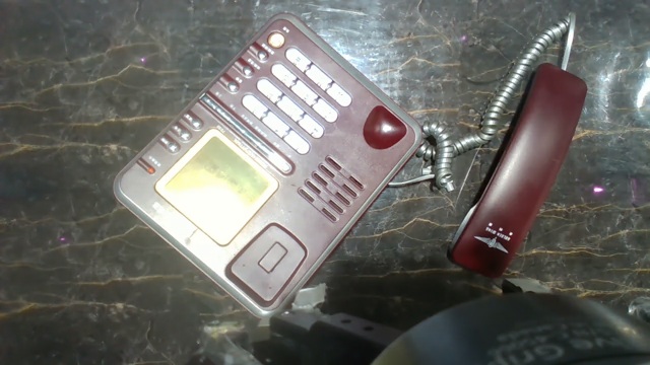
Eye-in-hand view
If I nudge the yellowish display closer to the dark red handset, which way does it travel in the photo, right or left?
right
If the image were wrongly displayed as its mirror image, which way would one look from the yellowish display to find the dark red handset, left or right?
left
